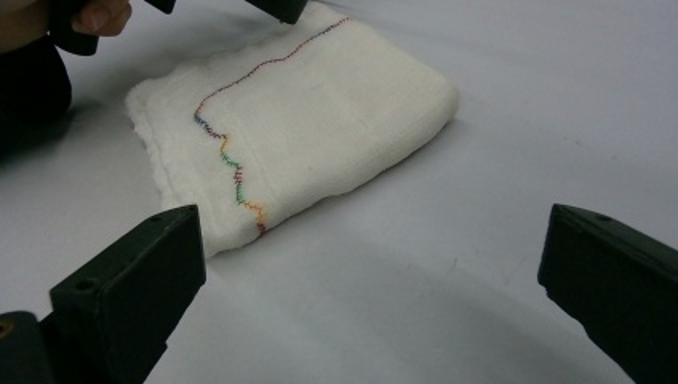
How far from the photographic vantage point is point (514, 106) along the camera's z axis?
0.557 feet

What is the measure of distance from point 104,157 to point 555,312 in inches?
9.39

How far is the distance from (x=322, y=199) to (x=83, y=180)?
5.67 inches

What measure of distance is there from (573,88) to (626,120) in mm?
28

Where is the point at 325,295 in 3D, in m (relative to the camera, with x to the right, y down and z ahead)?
(-0.005, 0.040, 0.134)

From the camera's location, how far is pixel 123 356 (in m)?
0.061

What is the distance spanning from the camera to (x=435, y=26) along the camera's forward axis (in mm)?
218

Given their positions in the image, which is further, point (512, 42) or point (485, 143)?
point (512, 42)

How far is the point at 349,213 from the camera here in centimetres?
15.3

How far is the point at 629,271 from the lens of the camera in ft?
0.216

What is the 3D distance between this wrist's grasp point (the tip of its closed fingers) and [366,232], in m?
0.035

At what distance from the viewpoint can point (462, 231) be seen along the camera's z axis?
13.8 centimetres

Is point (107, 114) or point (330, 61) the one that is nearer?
point (330, 61)

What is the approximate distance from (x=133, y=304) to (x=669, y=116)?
0.208 m

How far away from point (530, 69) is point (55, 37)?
26.5 centimetres

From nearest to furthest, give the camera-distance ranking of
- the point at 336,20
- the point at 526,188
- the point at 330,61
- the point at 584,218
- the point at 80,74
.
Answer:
the point at 584,218
the point at 526,188
the point at 330,61
the point at 336,20
the point at 80,74

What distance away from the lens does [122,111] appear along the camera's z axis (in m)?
0.230

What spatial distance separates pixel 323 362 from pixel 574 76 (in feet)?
0.588

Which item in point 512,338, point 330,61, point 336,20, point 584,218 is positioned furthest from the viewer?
point 336,20

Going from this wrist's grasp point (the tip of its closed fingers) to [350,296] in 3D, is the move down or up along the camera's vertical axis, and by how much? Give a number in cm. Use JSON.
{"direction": "down", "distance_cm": 3.3}

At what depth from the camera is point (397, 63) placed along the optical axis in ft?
0.580

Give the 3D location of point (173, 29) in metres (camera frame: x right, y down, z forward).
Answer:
(-0.135, -0.133, 0.282)

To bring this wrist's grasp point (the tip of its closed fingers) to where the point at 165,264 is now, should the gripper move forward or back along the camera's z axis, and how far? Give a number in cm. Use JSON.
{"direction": "back", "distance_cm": 3.9}

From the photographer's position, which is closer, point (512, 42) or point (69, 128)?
point (512, 42)

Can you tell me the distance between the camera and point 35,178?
20.7 centimetres

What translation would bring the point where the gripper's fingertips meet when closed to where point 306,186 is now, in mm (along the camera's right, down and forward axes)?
(-22, -9, 35)

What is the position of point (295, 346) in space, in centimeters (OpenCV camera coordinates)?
(-1.6, 5.6, 12.5)
